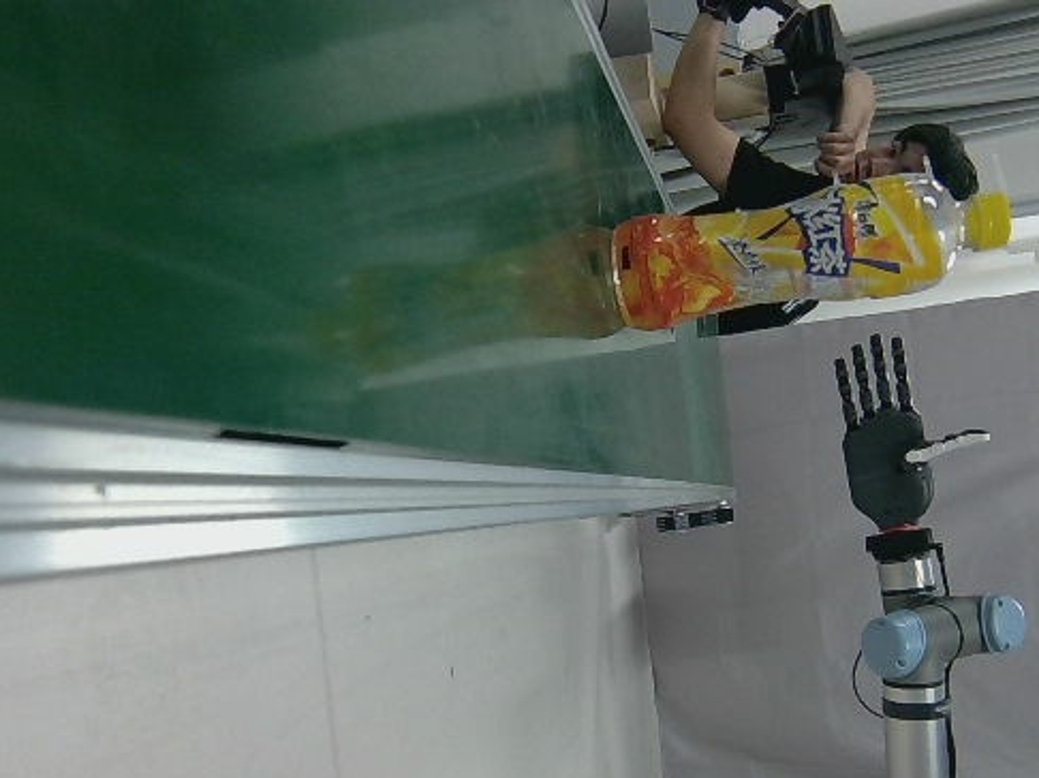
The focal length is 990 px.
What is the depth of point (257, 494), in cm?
16.4
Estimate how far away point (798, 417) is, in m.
1.69
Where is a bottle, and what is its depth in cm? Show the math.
Pixel: (881, 236)
Opposite edges: (804, 198), (821, 297)
Span in pixels = √((821 − 804)² + (297 − 198)²) = 100 px
True span ≈ 5.8 cm
Depth = focal length × true span / span in pixels = 990 × 5.8 / 100 = 57.4 cm
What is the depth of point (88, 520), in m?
0.13
